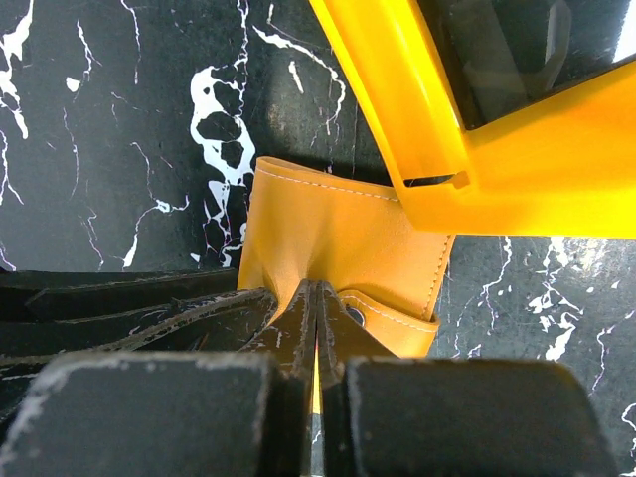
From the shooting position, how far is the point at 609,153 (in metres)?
0.074

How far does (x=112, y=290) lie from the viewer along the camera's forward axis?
124mm

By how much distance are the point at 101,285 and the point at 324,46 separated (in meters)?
0.107

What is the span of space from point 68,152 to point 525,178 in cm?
17.3

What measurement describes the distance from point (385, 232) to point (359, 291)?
1.01 inches

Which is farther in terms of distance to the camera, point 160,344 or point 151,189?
point 151,189

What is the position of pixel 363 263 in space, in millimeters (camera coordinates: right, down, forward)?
(16, 8, 149)

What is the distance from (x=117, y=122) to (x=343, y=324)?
0.124 m

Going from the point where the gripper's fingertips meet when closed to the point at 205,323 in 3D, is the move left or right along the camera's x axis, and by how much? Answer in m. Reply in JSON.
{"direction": "left", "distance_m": 0.036}

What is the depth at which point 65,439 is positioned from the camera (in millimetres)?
30

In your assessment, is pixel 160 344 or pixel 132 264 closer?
pixel 160 344

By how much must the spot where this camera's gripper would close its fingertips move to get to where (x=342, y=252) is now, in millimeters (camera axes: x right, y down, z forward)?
(10, -15, 0)

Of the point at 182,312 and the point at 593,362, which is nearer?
the point at 182,312

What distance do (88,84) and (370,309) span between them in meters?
0.141

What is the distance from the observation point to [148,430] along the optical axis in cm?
3.1

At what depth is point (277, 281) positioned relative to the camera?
0.516ft

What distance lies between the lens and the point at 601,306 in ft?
0.482

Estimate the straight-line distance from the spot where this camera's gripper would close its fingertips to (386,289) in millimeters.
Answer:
26

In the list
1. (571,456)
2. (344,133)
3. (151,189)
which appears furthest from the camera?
(151,189)

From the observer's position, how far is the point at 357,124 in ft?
0.454

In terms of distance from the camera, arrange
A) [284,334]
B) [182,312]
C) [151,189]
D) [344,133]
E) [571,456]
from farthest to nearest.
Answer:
[151,189]
[344,133]
[182,312]
[284,334]
[571,456]

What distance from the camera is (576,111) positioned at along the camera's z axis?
0.103m

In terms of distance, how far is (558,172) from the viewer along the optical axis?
0.078 m

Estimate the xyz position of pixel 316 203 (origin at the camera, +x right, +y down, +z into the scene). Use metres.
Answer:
(-0.002, -0.015, 0.146)

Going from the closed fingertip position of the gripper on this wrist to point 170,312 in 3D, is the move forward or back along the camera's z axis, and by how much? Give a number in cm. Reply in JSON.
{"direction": "back", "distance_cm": 3.0}

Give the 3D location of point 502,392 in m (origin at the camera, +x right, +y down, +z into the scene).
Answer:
(0.015, 0.013, 0.033)

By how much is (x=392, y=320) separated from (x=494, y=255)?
46 mm
